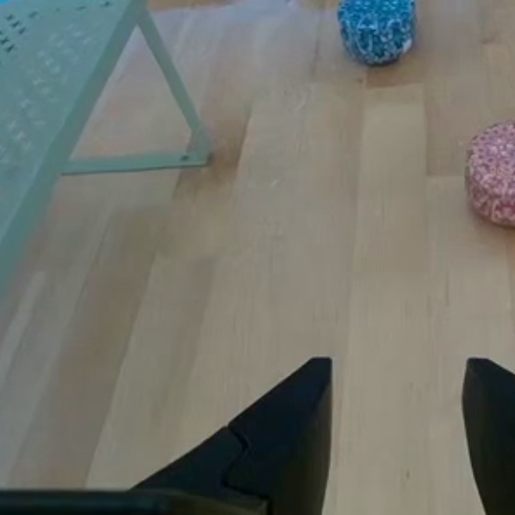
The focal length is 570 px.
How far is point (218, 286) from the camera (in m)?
0.370
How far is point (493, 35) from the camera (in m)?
0.465
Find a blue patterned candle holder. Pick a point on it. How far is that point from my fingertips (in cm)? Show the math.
Where the fingertips would meet: at (396, 382), depth ≈ 11.0 cm
Blue patterned candle holder: at (380, 7), depth ≈ 44.8 cm
Ahead = object depth - fingertip depth = 44.8 - 11.0 = 33.8 cm
Right of the fingertips ≈ 1.9 cm
Down from the fingertips ≈ -24.0 cm
Total distance = √(ahead² + right² + down²) = √(33.8² + 1.9² + (-24.0)²) = 41.5 cm
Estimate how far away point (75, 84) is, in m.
0.282
